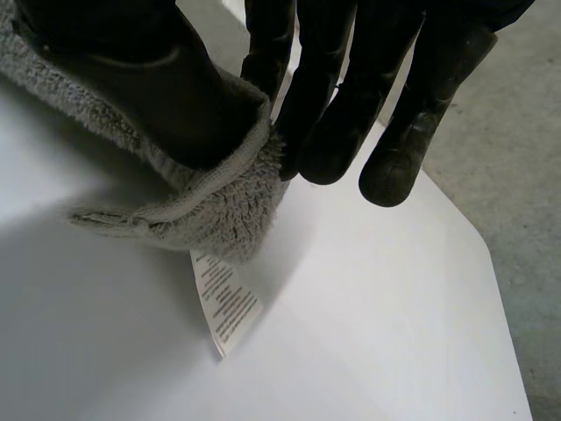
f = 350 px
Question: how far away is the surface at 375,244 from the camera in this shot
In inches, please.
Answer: 12.2 in

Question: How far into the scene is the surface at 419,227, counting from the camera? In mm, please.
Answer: 427 mm

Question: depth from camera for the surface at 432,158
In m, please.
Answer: 0.643 m

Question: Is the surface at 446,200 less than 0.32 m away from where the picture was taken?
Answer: no

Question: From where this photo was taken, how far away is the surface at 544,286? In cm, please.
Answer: 64.4 cm

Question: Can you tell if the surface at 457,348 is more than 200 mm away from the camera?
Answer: yes

